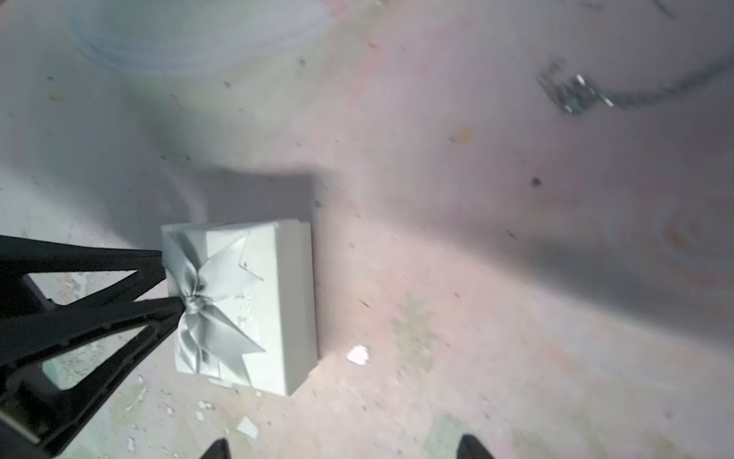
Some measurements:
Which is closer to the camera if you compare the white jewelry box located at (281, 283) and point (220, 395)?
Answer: white jewelry box located at (281, 283)
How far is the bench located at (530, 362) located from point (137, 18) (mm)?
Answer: 277
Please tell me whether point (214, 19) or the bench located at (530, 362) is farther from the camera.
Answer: point (214, 19)
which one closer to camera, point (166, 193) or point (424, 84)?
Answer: point (424, 84)
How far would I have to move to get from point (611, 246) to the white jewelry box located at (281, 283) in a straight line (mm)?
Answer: 127
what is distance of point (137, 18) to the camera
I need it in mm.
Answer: 208
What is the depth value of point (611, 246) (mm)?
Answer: 133
